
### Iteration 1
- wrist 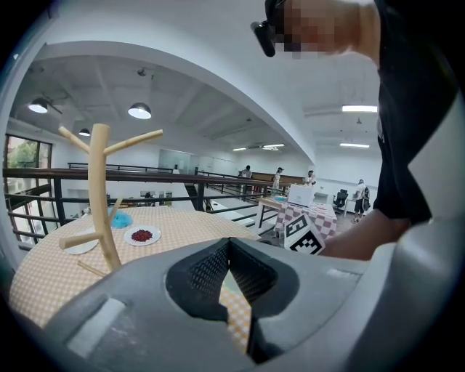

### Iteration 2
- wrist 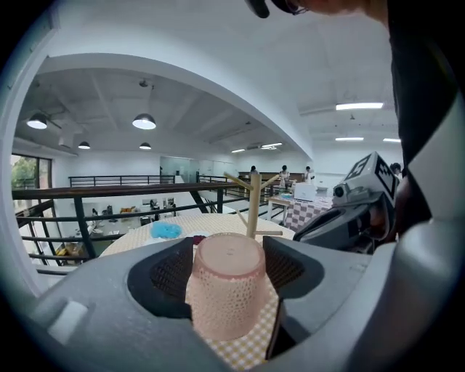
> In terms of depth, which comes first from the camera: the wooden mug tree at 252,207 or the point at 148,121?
the wooden mug tree at 252,207
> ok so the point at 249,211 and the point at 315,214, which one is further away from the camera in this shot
the point at 315,214
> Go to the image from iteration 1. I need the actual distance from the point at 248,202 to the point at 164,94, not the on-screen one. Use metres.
5.02 m
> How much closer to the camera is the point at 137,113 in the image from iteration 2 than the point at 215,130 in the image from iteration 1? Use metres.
2.73 m
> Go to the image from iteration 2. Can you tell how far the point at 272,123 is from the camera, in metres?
1.96 m
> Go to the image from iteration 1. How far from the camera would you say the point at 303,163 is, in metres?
5.19 m
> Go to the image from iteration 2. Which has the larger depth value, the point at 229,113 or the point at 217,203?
the point at 229,113
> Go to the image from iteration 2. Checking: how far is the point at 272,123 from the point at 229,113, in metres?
2.63 m
